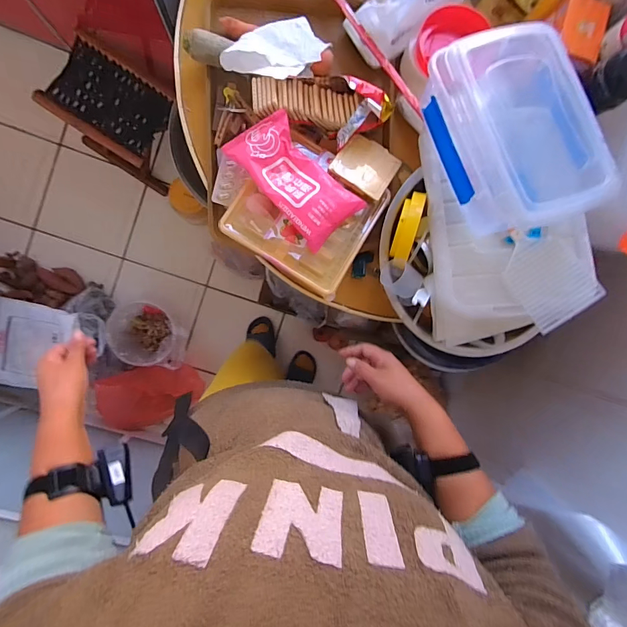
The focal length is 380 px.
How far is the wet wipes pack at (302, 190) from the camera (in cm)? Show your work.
Edge pixels: (251, 127), (340, 227)
Physical size ≈ 20.4 cm
Apparent size = √((340 − 251)² + (227 − 127)²) = 134 px
Depth = focal length × physical size / apparent size = 380 × 20.4 / 134 = 57.9 cm
